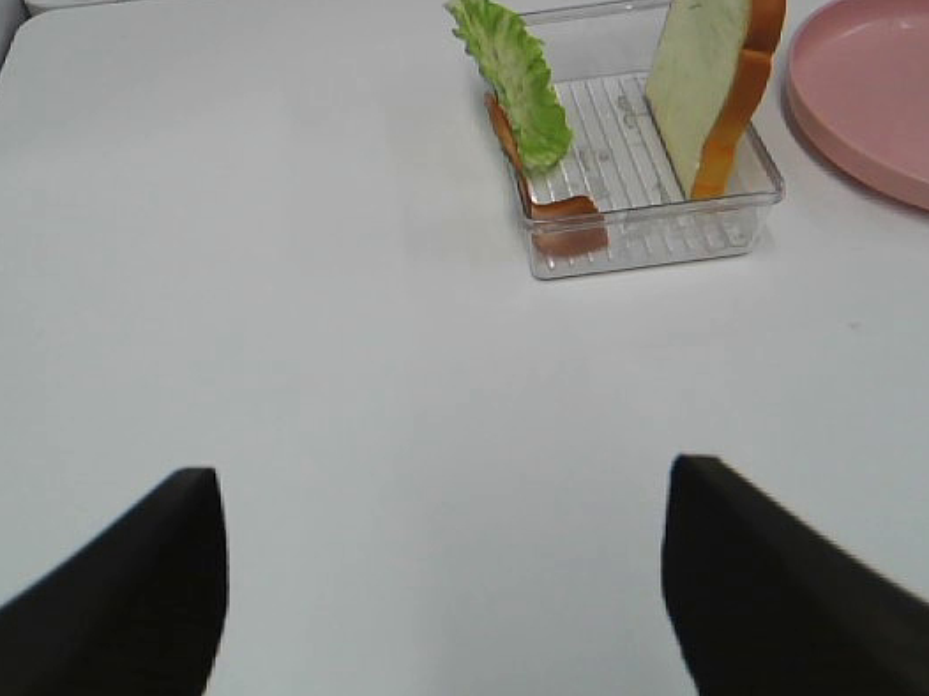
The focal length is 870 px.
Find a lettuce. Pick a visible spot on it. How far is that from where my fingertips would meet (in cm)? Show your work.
Where the fingertips would meet: at (438, 522), depth ≈ 12.1 cm
Lettuce: at (514, 78), depth ≈ 51.1 cm
Forward = object depth − fingertip depth = 51.1 − 12.1 = 39.0 cm
Right of the fingertips ≈ 4.5 cm
Down from the fingertips ≈ -15.8 cm
Distance = √(forward² + right² + down²) = √(39.0² + 4.5² + (-15.8)²) = 42.3 cm
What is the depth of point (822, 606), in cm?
8.0
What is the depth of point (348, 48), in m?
0.628
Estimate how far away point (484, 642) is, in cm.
35.2
